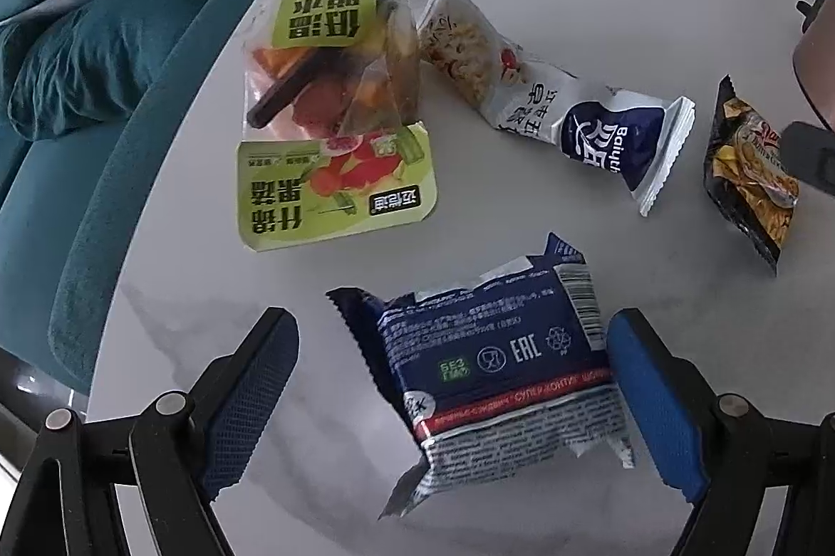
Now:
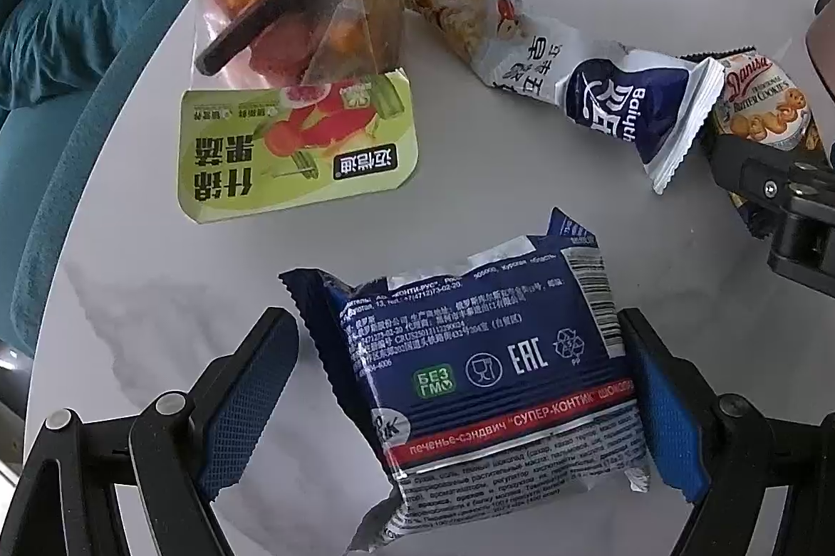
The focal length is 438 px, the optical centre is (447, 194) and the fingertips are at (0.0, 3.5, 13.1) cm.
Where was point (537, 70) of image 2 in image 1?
[536, 113]
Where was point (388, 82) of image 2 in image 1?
[410, 133]
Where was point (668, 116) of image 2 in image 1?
[648, 149]
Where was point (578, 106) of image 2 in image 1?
[571, 144]
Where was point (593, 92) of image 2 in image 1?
[583, 131]
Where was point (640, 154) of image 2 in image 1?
[626, 183]
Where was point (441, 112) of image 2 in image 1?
[455, 153]
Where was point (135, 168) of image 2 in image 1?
[186, 201]
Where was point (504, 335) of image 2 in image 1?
[507, 333]
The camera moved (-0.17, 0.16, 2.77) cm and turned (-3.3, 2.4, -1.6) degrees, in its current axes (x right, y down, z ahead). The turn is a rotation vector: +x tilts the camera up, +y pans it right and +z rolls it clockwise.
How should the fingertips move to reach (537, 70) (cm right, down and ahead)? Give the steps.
Same point in image 1: (536, 113)
Lens distortion: too large to triangulate
Estimated depth ≈ 15.3 cm
Right of the camera ≈ 3.3 cm
Down from the camera ≈ -4.5 cm
Offset = (right, down, depth) - fingertips = (3.3, -4.5, 15.3) - (0.0, 3.5, 13.1) = (3.3, -8.0, 2.2) cm
Would the fingertips close on that exact spot? no
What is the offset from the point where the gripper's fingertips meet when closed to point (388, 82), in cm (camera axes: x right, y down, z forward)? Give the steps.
Same point in image 1: (410, 133)
Lens distortion: too large to triangulate
Estimated depth ≈ 12.0 cm
Right of the camera ≈ -1.7 cm
Down from the camera ≈ -3.2 cm
Offset = (right, down, depth) - fingertips = (-1.7, -3.2, 12.0) - (0.0, 3.5, 13.1) = (-1.7, -6.7, -1.1) cm
Would the fingertips close on that exact spot? no
